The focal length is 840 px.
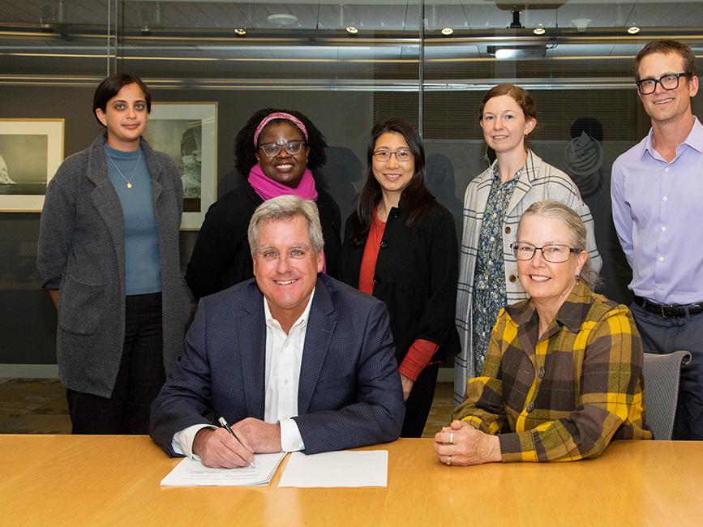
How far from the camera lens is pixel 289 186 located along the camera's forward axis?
3618mm

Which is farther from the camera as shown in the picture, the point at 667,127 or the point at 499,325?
the point at 667,127

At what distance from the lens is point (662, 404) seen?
7.97 ft

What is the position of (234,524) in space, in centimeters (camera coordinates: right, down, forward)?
(-22, 50, 164)

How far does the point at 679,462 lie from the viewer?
1956 millimetres

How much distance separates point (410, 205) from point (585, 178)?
5.91ft

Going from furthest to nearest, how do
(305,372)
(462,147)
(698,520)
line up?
(462,147) > (305,372) > (698,520)

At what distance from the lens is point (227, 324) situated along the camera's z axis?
244 centimetres

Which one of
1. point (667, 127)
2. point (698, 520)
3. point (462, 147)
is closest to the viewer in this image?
point (698, 520)

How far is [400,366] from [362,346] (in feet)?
2.88

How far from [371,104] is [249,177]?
4.82 ft

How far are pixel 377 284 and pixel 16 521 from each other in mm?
1890

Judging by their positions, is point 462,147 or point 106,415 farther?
point 462,147

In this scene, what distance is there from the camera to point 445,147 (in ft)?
16.0

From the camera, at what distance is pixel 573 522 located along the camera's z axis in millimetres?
1600

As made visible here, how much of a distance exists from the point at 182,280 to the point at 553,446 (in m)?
2.02

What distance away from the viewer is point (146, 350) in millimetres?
3535

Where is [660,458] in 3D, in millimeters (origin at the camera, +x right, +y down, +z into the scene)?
(751, 475, 1990)

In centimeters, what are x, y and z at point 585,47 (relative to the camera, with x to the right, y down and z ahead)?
(138, -128, 486)

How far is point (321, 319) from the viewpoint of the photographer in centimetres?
242

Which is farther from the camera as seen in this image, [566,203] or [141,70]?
[141,70]

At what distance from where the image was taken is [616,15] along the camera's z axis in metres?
4.85

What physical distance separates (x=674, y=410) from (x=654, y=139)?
1251 mm
